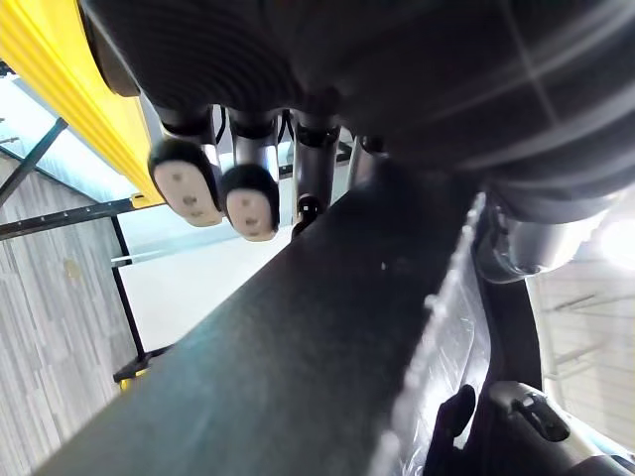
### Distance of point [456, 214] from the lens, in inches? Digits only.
3

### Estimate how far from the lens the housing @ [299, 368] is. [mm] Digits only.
54

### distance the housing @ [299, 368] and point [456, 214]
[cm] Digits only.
6

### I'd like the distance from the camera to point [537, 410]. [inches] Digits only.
5

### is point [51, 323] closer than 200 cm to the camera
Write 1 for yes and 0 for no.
1

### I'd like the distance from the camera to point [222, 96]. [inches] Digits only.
3

